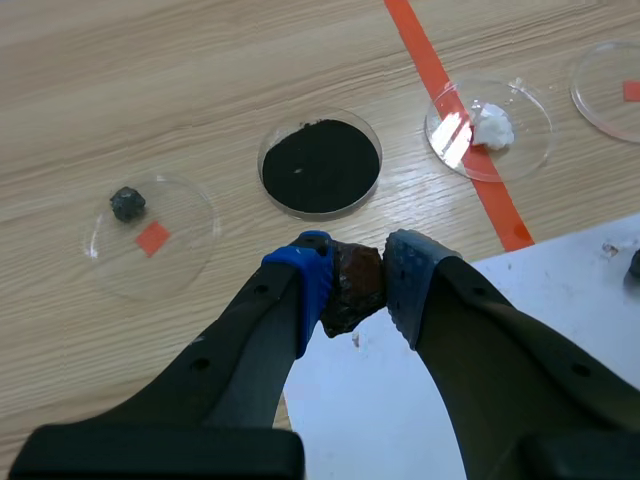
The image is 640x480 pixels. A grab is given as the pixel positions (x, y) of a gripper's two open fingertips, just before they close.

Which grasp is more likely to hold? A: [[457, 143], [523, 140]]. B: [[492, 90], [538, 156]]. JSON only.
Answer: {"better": "A", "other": "slips"}

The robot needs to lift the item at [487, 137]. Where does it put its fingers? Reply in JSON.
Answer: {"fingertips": [[458, 117], [527, 145]]}

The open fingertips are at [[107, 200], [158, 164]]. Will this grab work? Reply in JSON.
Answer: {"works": false, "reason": "slips"}

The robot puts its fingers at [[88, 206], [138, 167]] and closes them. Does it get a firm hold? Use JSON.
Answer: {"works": false, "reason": "misses"}

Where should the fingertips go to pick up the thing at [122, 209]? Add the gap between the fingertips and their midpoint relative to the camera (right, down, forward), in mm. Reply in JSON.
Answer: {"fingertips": [[121, 177], [148, 241]], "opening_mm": 60, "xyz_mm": [-136, -28, 282]}

